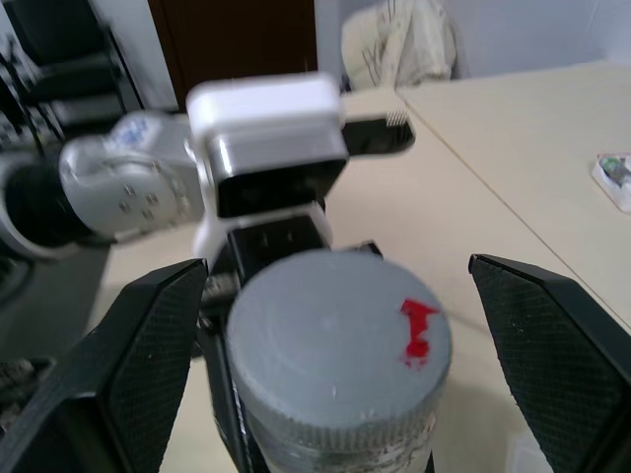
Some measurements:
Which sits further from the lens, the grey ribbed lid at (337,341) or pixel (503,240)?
pixel (503,240)

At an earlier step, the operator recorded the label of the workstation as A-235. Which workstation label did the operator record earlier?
The operator recorded the workstation label as A-235.

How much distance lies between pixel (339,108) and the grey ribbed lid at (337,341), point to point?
7.0 centimeters

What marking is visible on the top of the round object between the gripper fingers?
There is an irregular red mark near one edge of its top surface.

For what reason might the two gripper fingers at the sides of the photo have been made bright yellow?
The two gripper fingers are not yellow; they are black.

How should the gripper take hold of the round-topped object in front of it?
Grip opposite sides evenly and gently.

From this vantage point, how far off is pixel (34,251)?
22.7 centimeters

